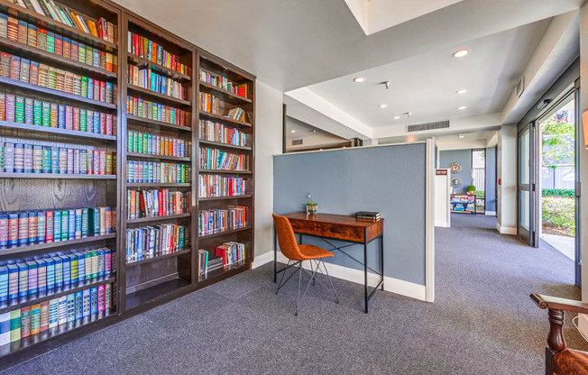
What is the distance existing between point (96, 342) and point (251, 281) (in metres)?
1.40

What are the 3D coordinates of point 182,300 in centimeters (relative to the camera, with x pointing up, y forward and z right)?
(-110, 229, -109)

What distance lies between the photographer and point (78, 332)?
172cm

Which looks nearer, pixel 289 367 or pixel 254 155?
pixel 289 367

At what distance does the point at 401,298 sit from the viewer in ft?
7.72

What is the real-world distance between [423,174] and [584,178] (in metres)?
1.09

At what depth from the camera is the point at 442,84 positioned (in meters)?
4.00

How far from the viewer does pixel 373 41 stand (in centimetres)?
234

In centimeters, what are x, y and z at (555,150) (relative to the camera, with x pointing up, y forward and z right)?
(66, 428, 475)

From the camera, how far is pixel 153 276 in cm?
243

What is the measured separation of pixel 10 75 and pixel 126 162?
2.66 ft

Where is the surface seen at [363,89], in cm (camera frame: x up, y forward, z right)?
(177, 426, 127)

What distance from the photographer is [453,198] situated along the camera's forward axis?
9516 mm

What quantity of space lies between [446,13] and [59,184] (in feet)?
11.3

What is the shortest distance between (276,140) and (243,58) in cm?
120

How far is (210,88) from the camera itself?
8.75 feet

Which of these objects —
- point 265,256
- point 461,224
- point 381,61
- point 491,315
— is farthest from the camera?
point 461,224

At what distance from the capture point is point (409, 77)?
12.3ft

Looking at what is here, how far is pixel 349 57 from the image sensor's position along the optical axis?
2.64 meters

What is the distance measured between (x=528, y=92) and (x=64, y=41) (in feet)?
18.2

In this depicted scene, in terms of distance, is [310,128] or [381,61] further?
[310,128]

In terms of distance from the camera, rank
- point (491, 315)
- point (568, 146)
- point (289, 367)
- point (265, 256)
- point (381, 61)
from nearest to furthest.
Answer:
point (289, 367) → point (491, 315) → point (381, 61) → point (265, 256) → point (568, 146)

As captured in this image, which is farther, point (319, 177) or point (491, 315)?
point (319, 177)
